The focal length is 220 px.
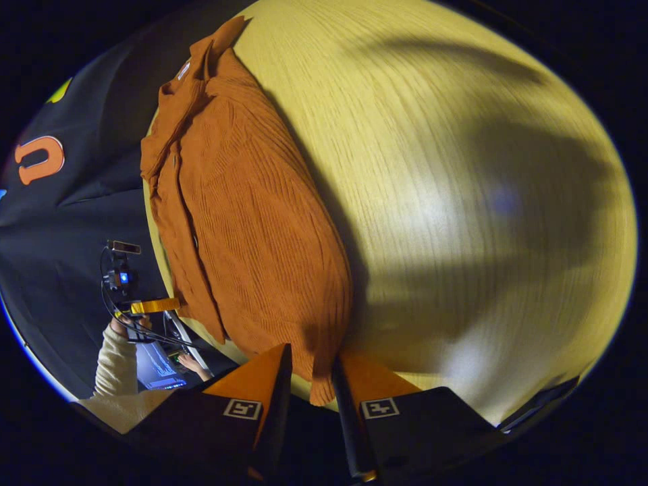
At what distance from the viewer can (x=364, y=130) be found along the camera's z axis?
0.092m

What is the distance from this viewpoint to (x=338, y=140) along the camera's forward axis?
0.337ft

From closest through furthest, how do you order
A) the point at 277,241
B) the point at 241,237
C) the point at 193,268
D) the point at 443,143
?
the point at 443,143 < the point at 277,241 < the point at 241,237 < the point at 193,268

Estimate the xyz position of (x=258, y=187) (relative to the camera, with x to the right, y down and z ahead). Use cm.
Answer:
(-4.4, -4.3, 13.8)

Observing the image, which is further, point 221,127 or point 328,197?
point 221,127

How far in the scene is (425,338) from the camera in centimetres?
9.7

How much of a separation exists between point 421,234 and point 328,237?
0.149ft

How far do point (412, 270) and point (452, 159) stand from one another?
60 mm

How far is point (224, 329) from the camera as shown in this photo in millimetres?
247

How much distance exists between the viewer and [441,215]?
8.2 centimetres

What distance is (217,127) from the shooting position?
0.158 m

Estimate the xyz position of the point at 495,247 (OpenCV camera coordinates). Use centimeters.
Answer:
(7.1, 0.1, 6.9)

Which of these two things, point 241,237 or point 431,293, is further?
point 241,237

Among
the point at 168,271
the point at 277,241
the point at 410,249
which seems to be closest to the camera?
the point at 410,249

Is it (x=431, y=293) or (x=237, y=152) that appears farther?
(x=237, y=152)

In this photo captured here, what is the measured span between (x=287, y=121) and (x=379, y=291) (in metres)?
0.130

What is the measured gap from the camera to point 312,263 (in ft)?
0.400

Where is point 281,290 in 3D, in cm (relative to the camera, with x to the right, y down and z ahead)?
(-2.9, 3.7, 14.4)

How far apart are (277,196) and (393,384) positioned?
5.19 inches

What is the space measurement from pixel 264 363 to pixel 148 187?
0.684m

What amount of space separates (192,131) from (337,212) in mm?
229

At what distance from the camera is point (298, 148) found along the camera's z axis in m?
0.119

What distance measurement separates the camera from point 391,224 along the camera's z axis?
0.098 m
